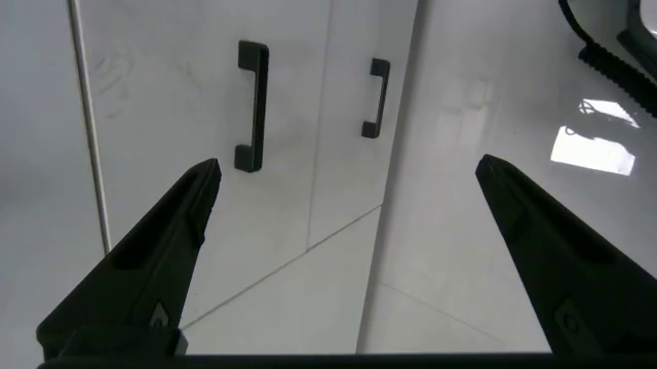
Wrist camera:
Estimate the extra distance from the camera to point (442,244) compared with point (243,301). Roughly is fine. Spell it out.
Answer:
Thirty-two centimetres
For this image, determine the depth of point (430,175). Roughly is fine. Spell it out.
Answer:
Sixty-four centimetres
From this vantage point, how far off is point (586,189)? Roughly is fine. Spell it out.
Answer:
Fifty-one centimetres
Work out how far point (231,97) is from the camera's viewpoint. Roughly is fine. Spell it out.
Answer:
Twenty-six centimetres
